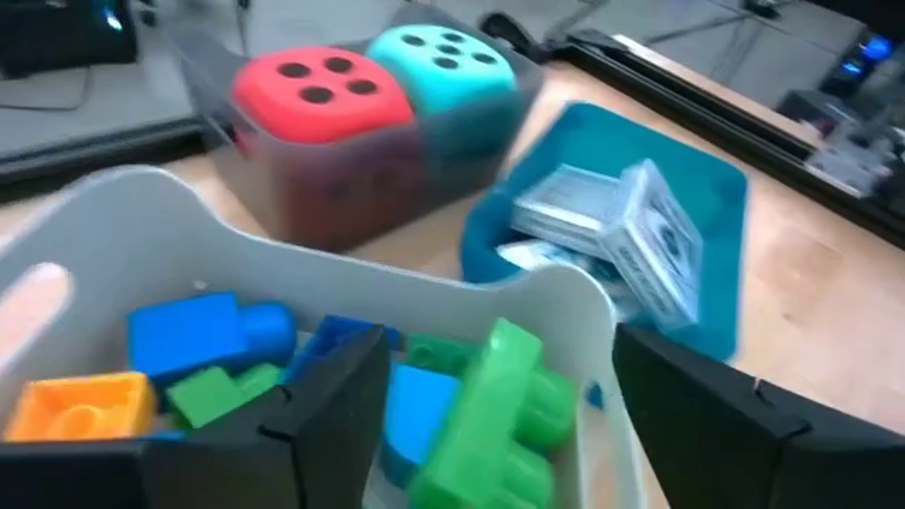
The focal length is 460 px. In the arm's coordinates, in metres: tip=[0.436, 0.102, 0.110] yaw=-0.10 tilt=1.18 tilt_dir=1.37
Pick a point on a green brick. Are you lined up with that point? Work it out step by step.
Green brick: pixel (504, 416)
Spot straight below the gripper: (451, 431)
Gap right in the image ≈ 0.017 m
Gap up in the image ≈ 0.007 m
Image right, in the arm's axes = (cos(yaw), sin(yaw)) = (cos(-0.10), sin(-0.10)) = (0.995, -0.100)
Image up, in the arm's axes = (-sin(yaw), cos(yaw)) = (0.100, 0.995)
Move = gap right * image right + gap up * image up = 0.017 * (0.995, -0.100) + 0.007 * (0.100, 0.995) = (0.018, 0.005) m
Target = tip + move = (0.436, 0.102) + (0.018, 0.005) = (0.454, 0.107) m
Distance to move = sqrt(0.018^2 + 0.005^2) = 0.019 m
Lined up (within 0.02 m)? 0.019 < 0.02, so yes
